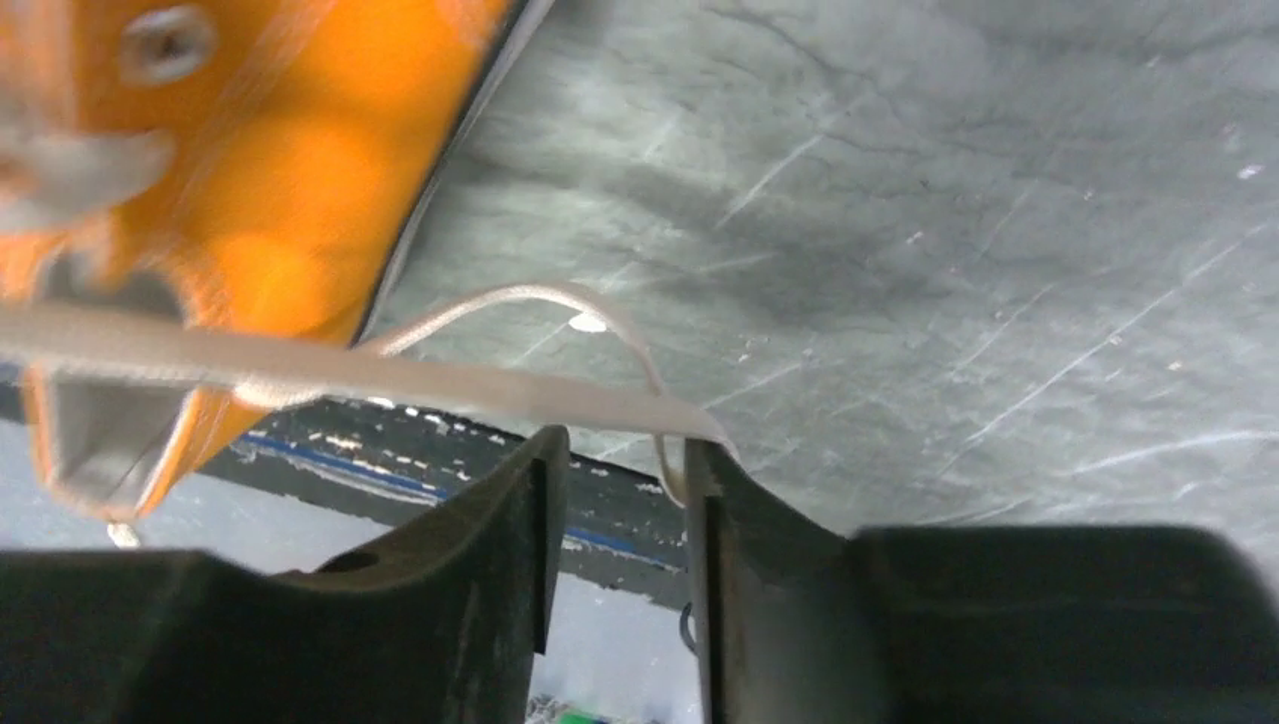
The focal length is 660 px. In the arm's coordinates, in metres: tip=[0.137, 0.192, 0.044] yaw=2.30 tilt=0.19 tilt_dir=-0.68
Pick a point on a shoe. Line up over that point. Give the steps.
Shoe: at (287, 181)
Spot straight below the gripper: (656, 317)
Gap right in the image ≈ -0.048 m
Gap up in the image ≈ 0.070 m
Image right, in the arm's axes = (cos(yaw), sin(yaw)) = (cos(2.30), sin(2.30)) = (-0.666, 0.746)
Image up, in the arm's axes = (-sin(yaw), cos(yaw)) = (-0.746, -0.666)
Move = gap right × image right + gap up × image up = -0.048 × (-0.666, 0.746) + 0.070 × (-0.746, -0.666) = (-0.020, -0.082) m
Target = tip + move = (0.137, 0.192) + (-0.020, -0.082) = (0.117, 0.110) m
Distance to move = √((-0.020)² + (-0.082)²) = 0.084 m
Lined up before moving (within 0.02 m)? 0.084 ≥ 0.02, so no
